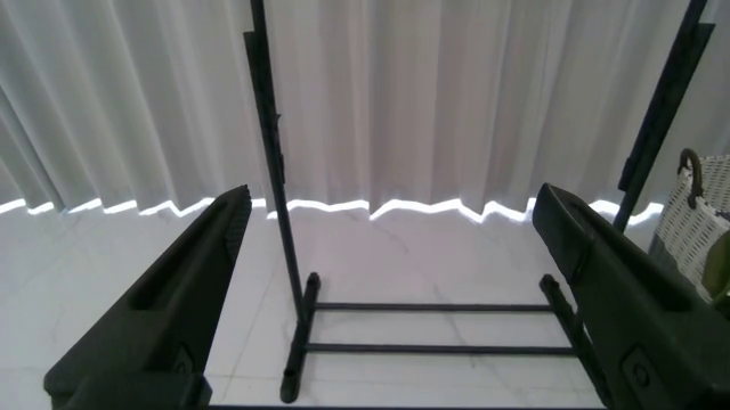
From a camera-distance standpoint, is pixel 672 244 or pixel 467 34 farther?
pixel 467 34

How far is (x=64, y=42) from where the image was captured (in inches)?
48.29

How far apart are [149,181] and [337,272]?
0.890m

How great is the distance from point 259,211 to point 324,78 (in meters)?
0.590

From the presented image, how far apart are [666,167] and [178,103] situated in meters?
1.821

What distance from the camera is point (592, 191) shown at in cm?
145.6

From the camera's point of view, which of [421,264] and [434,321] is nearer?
[434,321]

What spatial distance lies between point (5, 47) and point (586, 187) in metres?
2.153

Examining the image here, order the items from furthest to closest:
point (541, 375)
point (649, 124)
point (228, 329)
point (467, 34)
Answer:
point (467, 34), point (228, 329), point (541, 375), point (649, 124)

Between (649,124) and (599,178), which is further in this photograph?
(599,178)

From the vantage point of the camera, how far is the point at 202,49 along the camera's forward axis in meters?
1.245

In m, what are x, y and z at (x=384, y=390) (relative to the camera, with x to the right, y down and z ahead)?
(0.046, 0.432, 0.861)

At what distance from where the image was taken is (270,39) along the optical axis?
1.218 metres

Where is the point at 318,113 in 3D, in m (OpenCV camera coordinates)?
(-0.168, -0.337, 1.351)

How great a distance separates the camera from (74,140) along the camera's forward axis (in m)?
1.400

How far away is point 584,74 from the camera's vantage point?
1.225 m

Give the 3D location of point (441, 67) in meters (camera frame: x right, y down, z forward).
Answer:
(0.258, -0.464, 1.243)

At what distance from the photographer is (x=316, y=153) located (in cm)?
144.0

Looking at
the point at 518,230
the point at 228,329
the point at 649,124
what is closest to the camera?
the point at 649,124

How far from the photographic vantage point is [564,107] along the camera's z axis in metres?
1.282

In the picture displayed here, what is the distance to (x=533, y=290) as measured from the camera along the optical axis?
1.119 metres

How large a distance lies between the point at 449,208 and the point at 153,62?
1.214 m

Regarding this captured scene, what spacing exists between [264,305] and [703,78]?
157.3 cm
